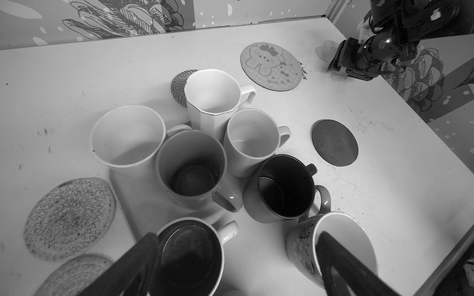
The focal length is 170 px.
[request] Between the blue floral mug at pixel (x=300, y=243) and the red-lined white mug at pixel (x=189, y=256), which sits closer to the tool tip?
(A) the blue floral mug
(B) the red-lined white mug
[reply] A
